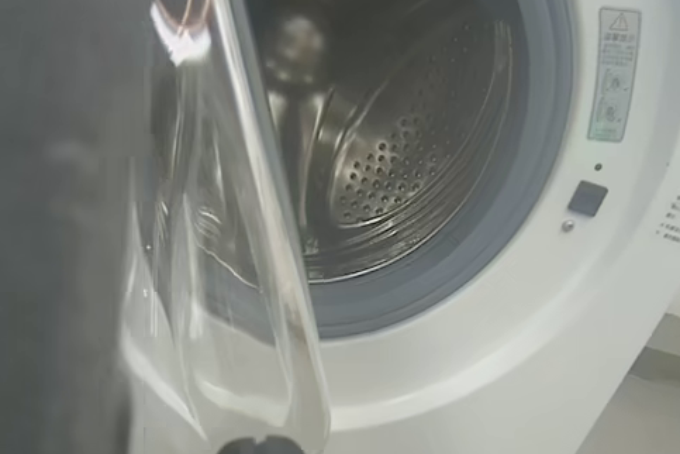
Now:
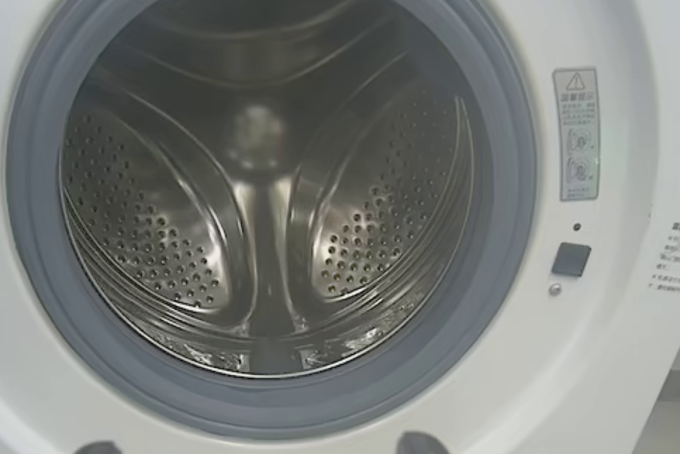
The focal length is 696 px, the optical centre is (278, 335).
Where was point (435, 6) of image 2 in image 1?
out of view
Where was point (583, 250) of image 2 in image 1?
[600, 190]
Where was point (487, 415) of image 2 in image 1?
[484, 339]
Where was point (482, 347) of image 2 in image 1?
[489, 273]
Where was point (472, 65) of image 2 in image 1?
out of view
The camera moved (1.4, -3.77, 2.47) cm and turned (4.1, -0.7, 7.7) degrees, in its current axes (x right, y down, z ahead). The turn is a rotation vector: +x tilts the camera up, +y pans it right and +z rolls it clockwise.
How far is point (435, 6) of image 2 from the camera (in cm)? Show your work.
In image 1: out of view, so can't triangulate
Depth by eye ≈ 36.7 cm
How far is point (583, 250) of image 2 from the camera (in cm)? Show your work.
In image 1: (600, 190)
Lens distortion: small
Corrected for the turn = (600, 190) rotated by (-4.1, 0.7, -7.7) degrees = (587, 199)
Parallax in y = 199 − 250 = -51 px
Pixels from centre = 199 − 335 = -136 px
Depth = (focal length × move down − pixels from centre × move ahead) ÷ parallax = (696 × (-3.77) − (-136) × 2.47) ÷ (-51) = (-2623.92 − (-335.92)) ÷ (-51) = -2288 ÷ (-51) = 44.9 cm
